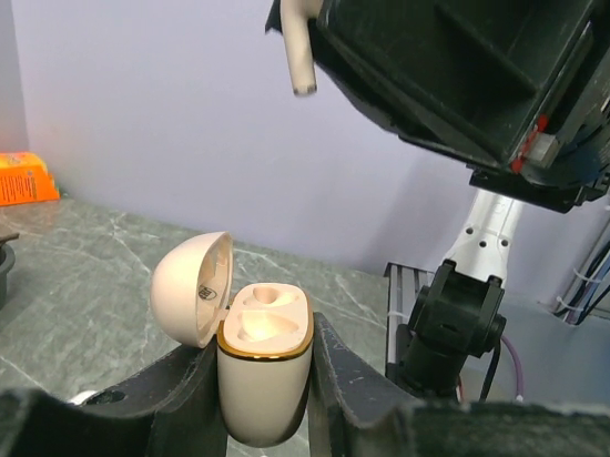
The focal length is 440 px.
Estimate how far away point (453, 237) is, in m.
0.720
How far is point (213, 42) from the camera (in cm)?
66.1
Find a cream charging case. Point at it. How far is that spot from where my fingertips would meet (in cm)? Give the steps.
Where the fingertips would meet: at (272, 320), depth ~ 14.9 cm
Cream charging case: at (265, 329), depth ~ 10.9 cm
Forward = object depth - fingertip depth = 10.9 - 14.9 = -4.0 cm
Right of the fingertips ~ 0.0 cm
Down from the fingertips ~ -0.2 cm
Distance = sqrt(forward**2 + right**2 + down**2) = sqrt((-4.0)**2 + 0.0**2 + (-0.2)**2) = 4.0 cm
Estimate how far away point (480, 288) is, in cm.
42.6
